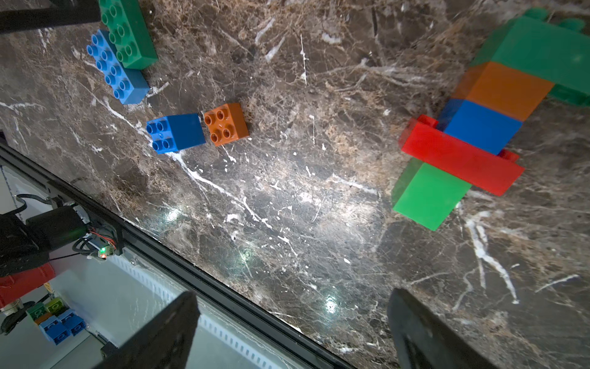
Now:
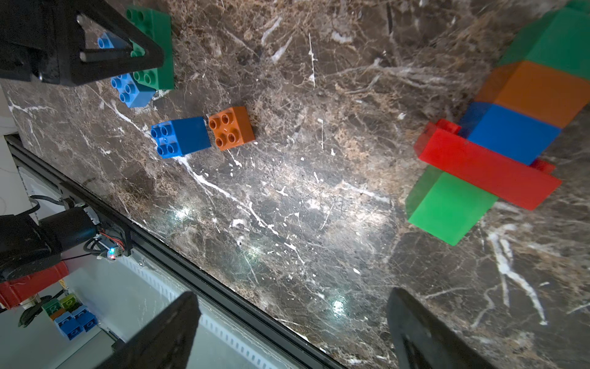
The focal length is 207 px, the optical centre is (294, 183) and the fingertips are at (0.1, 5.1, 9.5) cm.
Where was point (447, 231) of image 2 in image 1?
[428, 218]
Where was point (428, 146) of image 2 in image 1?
[410, 139]
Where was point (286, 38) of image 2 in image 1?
[279, 38]
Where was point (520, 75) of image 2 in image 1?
[487, 74]
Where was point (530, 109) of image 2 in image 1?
[497, 105]
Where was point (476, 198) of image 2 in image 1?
[453, 187]
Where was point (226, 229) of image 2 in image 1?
[221, 225]
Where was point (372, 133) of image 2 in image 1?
[360, 128]
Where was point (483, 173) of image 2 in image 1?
[458, 163]
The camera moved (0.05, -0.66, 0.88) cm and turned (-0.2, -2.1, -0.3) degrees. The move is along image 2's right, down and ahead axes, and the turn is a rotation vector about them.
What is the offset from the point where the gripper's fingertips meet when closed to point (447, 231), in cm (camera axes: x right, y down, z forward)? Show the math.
Same point in image 1: (428, 218)
Lens distortion: small
Without the rotation = (428, 218) rotated by (0.2, 2.1, 0.3) degrees = (439, 219)
Shift in y = 219 − 231 = -12 px
Pixels from centre = 219 − 183 = 36 px
Depth = (focal length × move down − pixels from centre × move ahead) ÷ shift = (207 × (-0.66) − 36 × 0.88) ÷ (-12) = (-136.62 − 31.68) ÷ (-12) = -168.3 ÷ (-12) = 14.0 cm
Right of the camera ≈ 10.4 cm
Down from the camera ≈ 3.0 cm
Offset = (right, down, depth) − fingertips = (10.4, 3.0, 14.0) − (0.1, 5.1, 9.5) = (10.3, -2.1, 4.5) cm
Between the fingers? no
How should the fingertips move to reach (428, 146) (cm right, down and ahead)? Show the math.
Same point in image 1: (410, 139)
Lens distortion: small
Without the rotation = (410, 139) rotated by (0.2, 2.1, 0.3) degrees = (421, 138)
Shift in y = 138 − 146 = -8 px, too small to triangulate
Depth by eye ≈ 12.5 cm
Right of the camera = (x − centre x) × depth ÷ focal length = (428 − 294) × 12.5 ÷ 207 = 8.1 cm
Down from the camera = (y − centre y) × depth ÷ focal length = (146 − 183) × 12.5 ÷ 207 = -2.2 cm
Offset = (right, down, depth) − fingertips = (8.1, -2.2, 12.5) − (0.1, 5.1, 9.5) = (8.0, -7.3, 3.0) cm
Between the fingers? no
